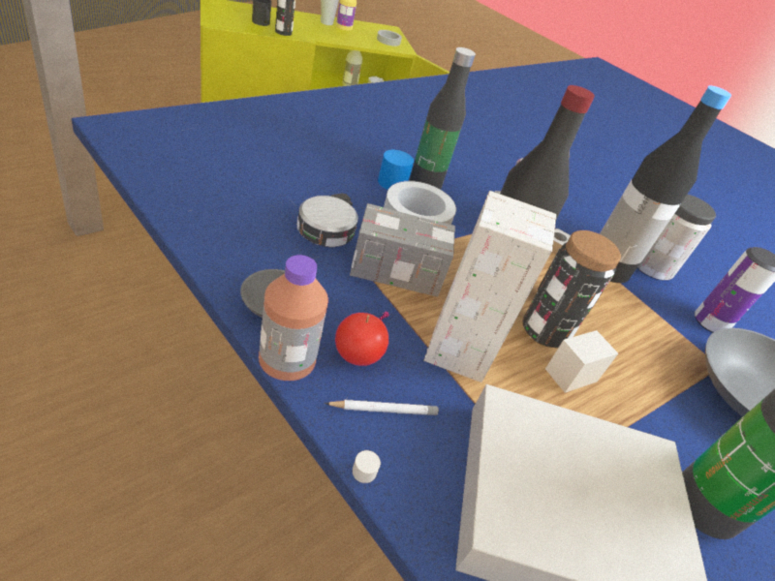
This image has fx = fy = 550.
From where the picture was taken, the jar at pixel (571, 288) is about 66.3 cm away.
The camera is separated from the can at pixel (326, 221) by 77.8 cm.
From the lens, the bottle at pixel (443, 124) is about 88.2 cm away.
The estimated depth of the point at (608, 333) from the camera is 78.3 cm.
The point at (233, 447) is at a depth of 154.8 cm.
